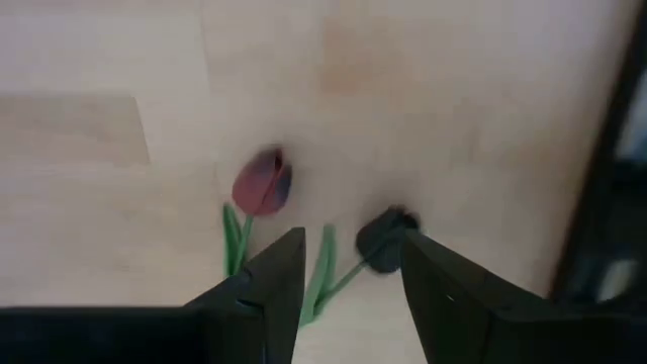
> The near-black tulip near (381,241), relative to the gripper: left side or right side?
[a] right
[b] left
a
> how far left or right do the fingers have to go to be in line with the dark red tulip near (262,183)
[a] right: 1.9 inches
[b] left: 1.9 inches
b
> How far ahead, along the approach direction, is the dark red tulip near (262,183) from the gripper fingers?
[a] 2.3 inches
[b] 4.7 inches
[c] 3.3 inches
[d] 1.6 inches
c
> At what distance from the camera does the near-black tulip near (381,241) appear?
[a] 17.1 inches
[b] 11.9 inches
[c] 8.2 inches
c
